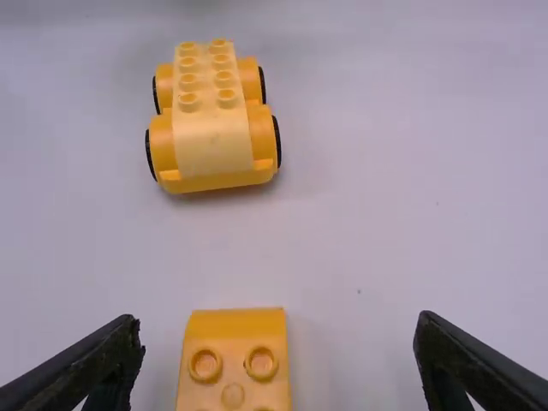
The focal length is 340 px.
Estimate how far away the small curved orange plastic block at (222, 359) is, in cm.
9.9
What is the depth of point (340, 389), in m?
0.111
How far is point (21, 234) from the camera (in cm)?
15.0
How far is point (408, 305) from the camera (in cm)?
12.9
